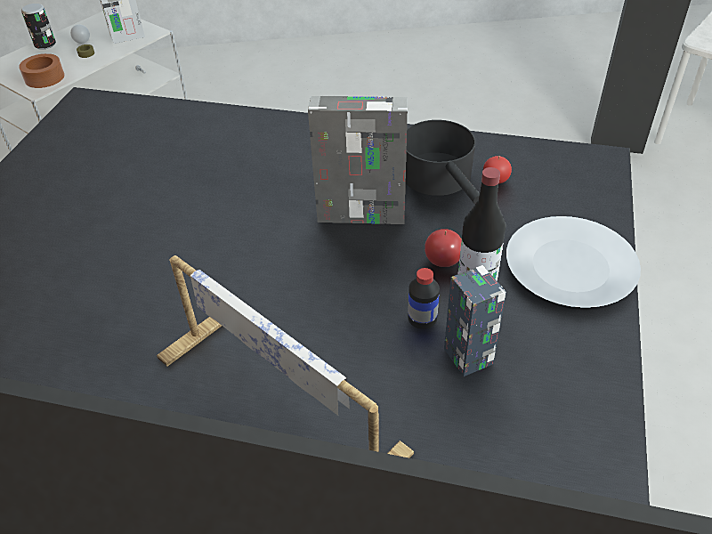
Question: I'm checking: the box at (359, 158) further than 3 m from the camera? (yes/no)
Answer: No.

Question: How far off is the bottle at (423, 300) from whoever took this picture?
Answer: About 1.30 m.

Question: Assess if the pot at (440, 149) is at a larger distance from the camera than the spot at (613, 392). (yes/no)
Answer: Yes.

